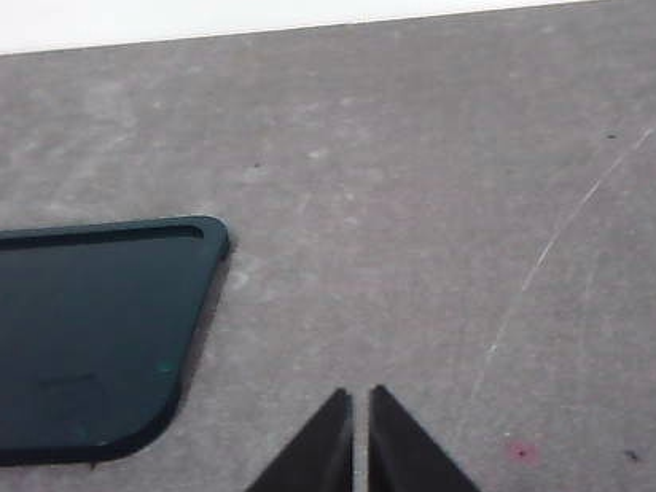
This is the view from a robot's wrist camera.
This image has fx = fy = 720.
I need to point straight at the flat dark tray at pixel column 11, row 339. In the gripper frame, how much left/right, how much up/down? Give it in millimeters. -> Aligning the claw with the flat dark tray at pixel column 11, row 339 in the tool frame takes 160 mm to the left and 92 mm down.
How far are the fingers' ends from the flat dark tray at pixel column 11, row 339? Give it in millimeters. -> Around 265 mm to the flat dark tray at pixel column 11, row 339.
